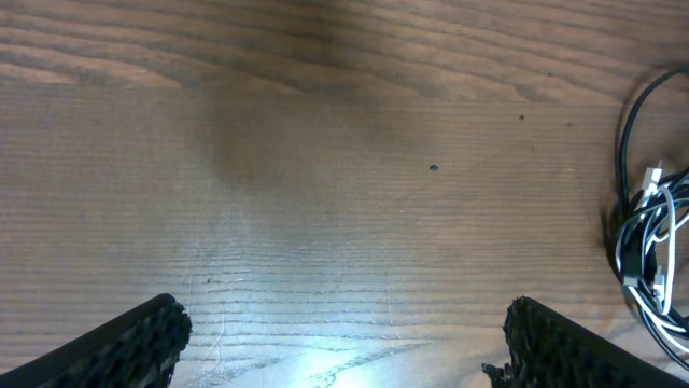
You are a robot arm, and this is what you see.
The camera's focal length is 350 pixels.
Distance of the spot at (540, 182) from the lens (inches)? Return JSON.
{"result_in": 10.7}
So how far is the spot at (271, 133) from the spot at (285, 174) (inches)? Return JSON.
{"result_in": 1.1}
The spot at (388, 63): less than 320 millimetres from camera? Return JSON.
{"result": true}
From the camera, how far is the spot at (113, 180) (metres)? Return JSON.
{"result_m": 0.215}
